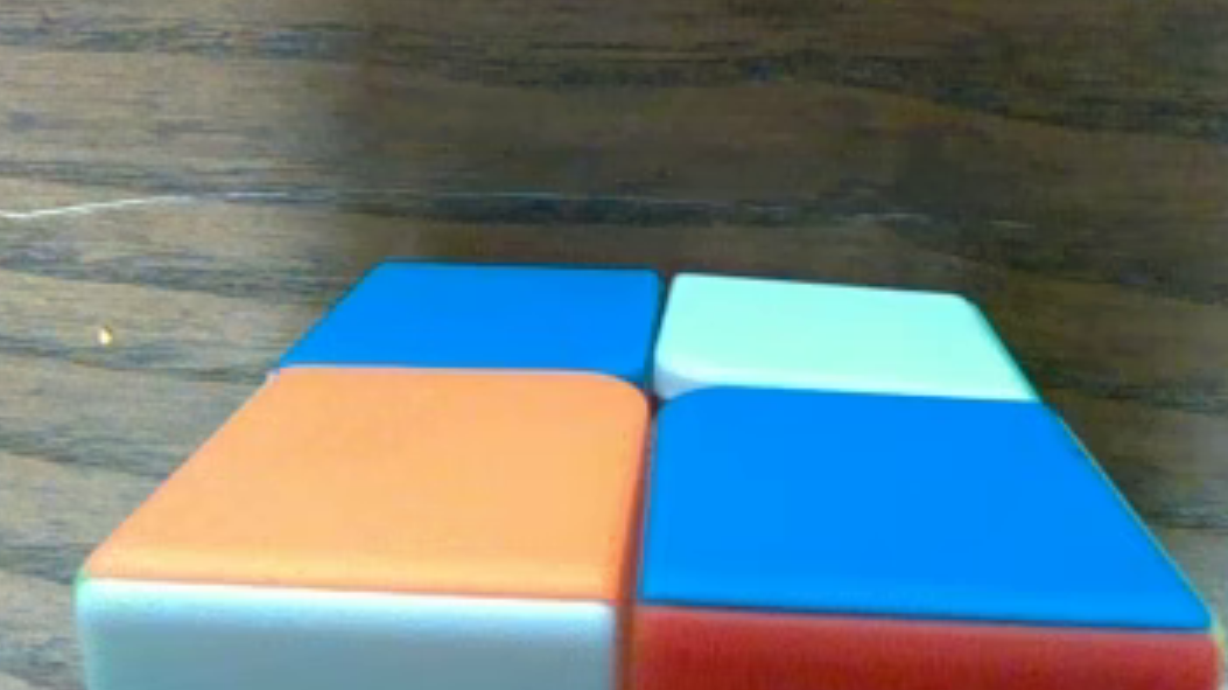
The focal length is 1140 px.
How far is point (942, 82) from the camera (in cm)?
9.1
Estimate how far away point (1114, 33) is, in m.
0.09
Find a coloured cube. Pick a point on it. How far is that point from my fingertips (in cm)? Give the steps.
Where the fingertips would meet: at (612, 618), depth ≈ 9.5 cm
Coloured cube: at (760, 334), depth ≈ 8.3 cm
Ahead = object depth - fingertip depth = 8.3 - 9.5 = -1.2 cm
Right of the fingertips ≈ 1.1 cm
Down from the fingertips ≈ -2.5 cm
Distance = √(ahead² + right² + down²) = √((-1.2)² + 1.1² + (-2.5)²) = 3.0 cm
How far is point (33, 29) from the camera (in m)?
0.10
